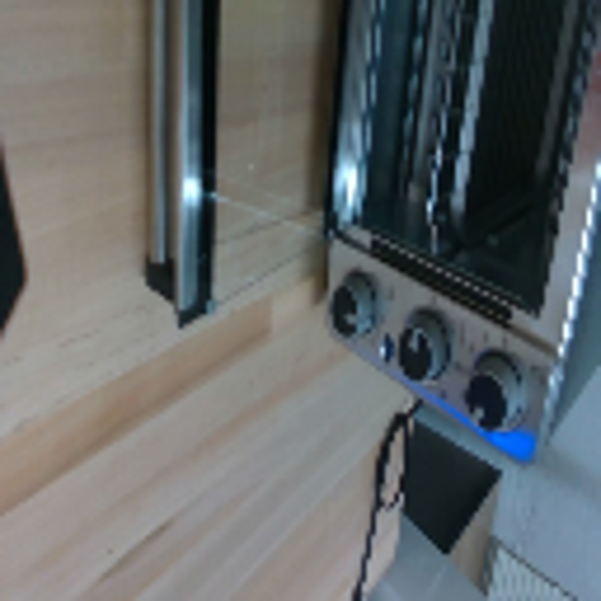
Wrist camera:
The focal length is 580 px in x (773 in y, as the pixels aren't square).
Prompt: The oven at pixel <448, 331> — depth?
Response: 44.4 cm

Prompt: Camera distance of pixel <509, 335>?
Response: 41.4 cm

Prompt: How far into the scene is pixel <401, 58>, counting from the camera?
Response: 49.5 cm

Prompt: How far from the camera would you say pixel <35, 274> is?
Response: 32.6 cm

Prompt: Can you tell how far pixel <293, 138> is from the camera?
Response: 45.7 cm

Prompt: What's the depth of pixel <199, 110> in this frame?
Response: 36.0 cm

